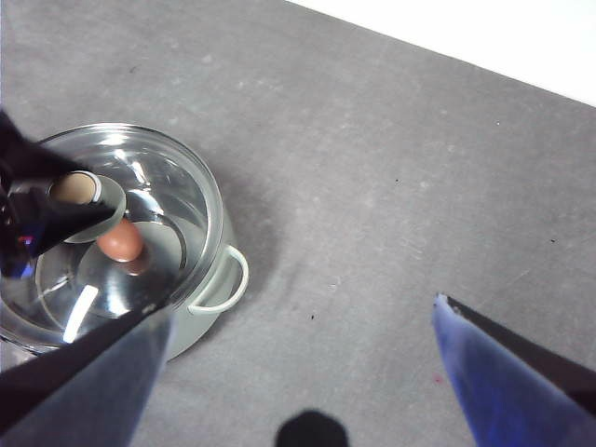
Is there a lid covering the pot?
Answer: No, the pot is open at the top.
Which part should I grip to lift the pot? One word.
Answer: Handle
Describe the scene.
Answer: A shiny metal pot with a looped side handle sits at the left of a plain grey surface. Dark gripper fingers reach over it near a pale round object with a tan end, and a small reddish-orange object is visible inside the pot. The rest of the surface is mostly bare, with blurry dark and bluish gripper parts along the bottom edge and a white area in the upper right corner.
how far is the hand from the pot at (209, 302) at the finger tips
Spell it out.
Answer: Twenty-nine centimetres.
